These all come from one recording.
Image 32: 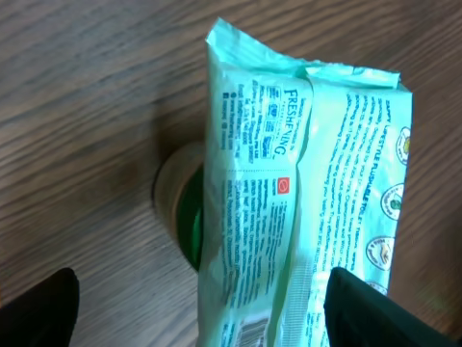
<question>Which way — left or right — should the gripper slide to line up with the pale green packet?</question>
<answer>right</answer>
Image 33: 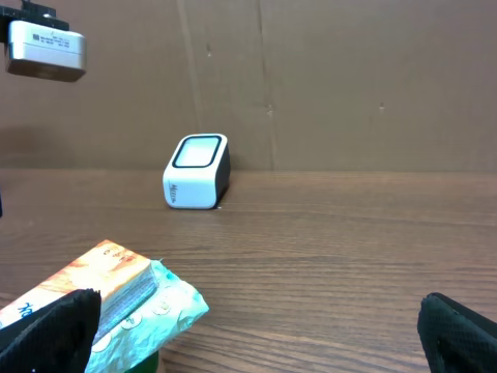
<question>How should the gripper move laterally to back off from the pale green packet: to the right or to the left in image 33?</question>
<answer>right</answer>
